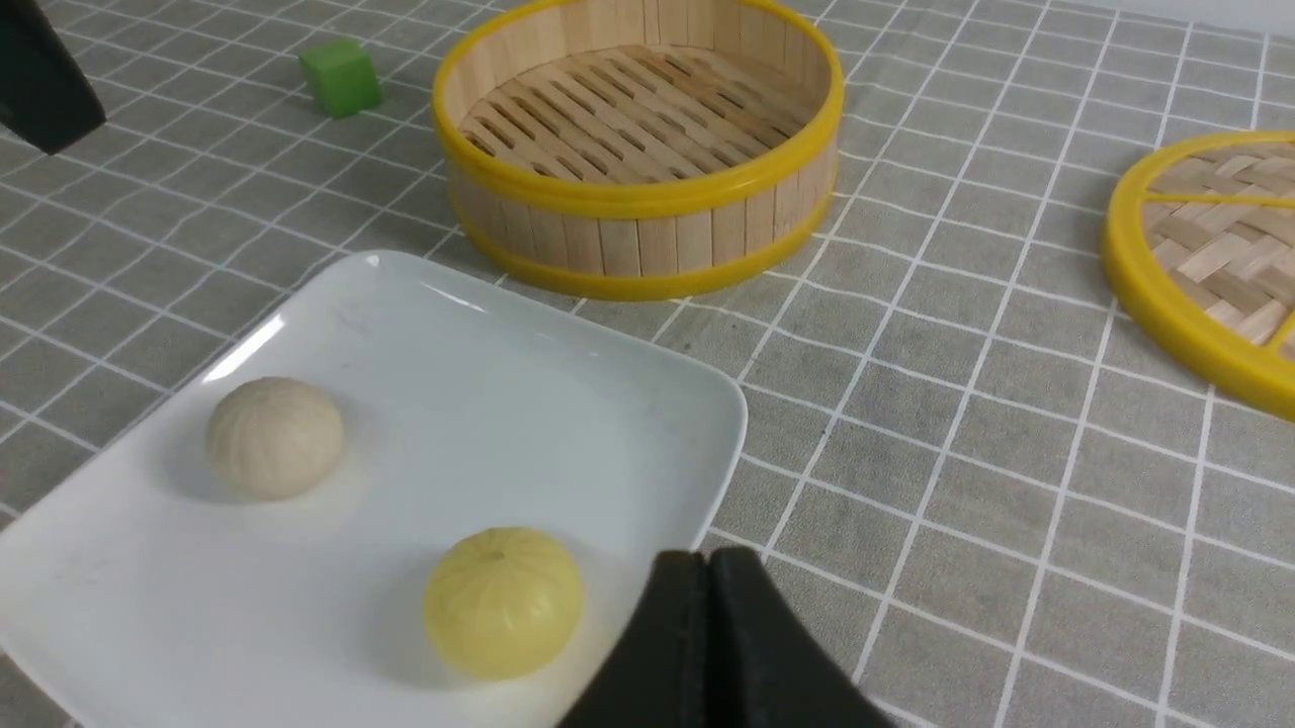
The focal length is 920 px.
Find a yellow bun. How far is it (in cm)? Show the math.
Location: (501, 602)
Opposite edges: (422, 604), (582, 604)
Span in pixels = 582 - 422 = 160 px
Real span: about 5.4 cm
Depth = focal length * real span / span in pixels = 920 * 5.4 / 160 = 31.1 cm
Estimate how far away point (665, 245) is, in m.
0.42
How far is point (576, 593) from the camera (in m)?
0.32
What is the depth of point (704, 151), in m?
0.46
